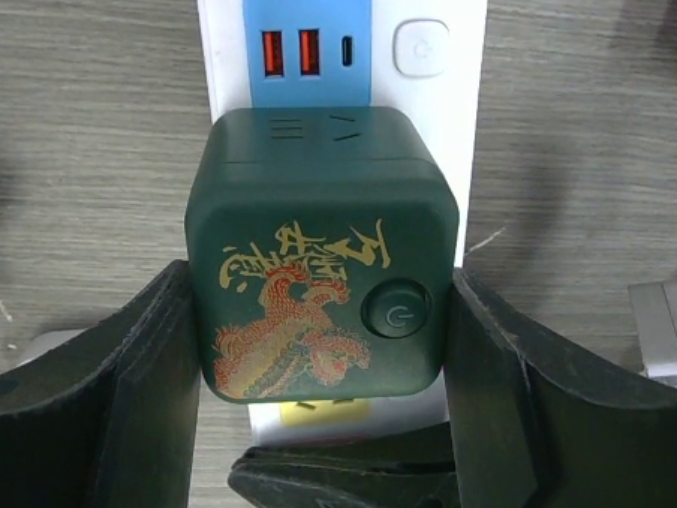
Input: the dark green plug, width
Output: 5.5 cm.
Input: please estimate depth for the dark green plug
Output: 11.6 cm.
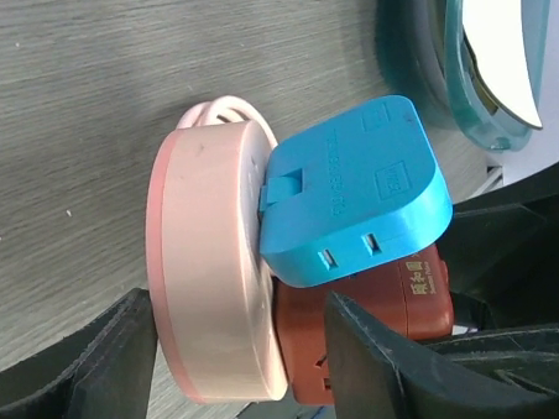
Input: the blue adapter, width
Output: 5.2 cm.
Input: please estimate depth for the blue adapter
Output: 13.4 cm.
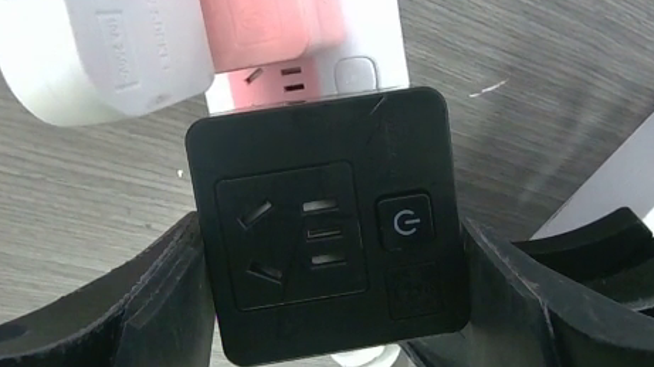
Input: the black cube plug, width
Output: 5.7 cm.
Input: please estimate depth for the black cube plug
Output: 12.3 cm.
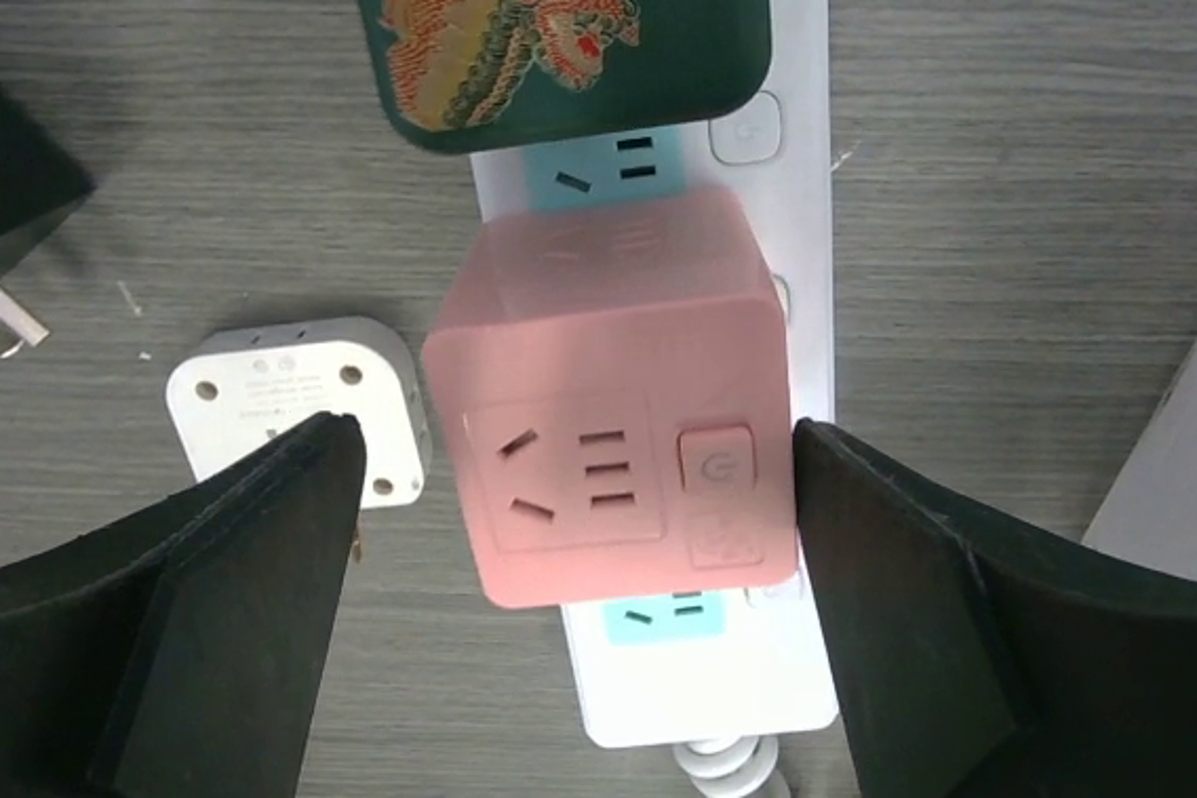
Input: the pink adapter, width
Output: 5.7 cm.
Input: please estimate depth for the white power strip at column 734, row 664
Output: 24.0 cm.
